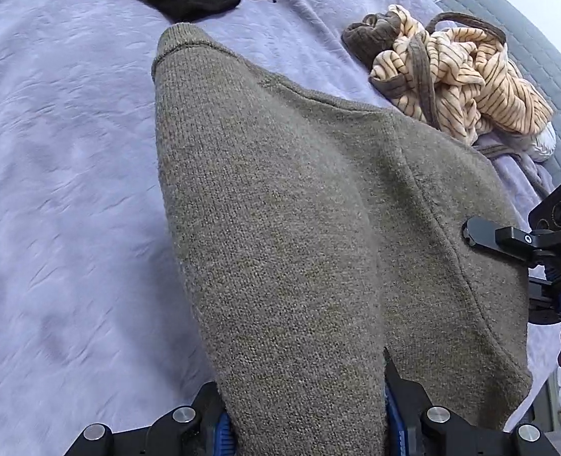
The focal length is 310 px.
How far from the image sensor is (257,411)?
0.07 m

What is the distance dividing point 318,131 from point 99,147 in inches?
8.29

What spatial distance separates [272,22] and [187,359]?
1.971 ft

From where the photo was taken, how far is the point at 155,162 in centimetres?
27.5

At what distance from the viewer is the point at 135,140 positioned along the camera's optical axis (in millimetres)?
275

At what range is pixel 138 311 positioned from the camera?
0.670ft

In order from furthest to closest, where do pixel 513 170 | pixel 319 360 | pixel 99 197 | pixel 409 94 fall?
pixel 513 170, pixel 409 94, pixel 99 197, pixel 319 360

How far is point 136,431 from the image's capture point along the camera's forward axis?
0.217 feet

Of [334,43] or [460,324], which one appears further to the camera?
[334,43]

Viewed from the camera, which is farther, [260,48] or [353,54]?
[353,54]

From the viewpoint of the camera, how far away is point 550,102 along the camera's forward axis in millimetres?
808

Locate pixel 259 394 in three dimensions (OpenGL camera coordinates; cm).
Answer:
(-0.6, -4.4, -7.4)

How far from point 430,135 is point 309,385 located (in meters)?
0.19

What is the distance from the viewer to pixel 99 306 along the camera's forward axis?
19.1cm

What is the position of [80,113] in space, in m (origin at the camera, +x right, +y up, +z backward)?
(-0.205, 0.123, -0.255)

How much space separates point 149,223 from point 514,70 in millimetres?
1009

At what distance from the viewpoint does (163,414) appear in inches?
6.89

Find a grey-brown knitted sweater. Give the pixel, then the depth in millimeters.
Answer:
(309, 212), 105 millimeters

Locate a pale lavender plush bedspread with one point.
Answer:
[31,193]
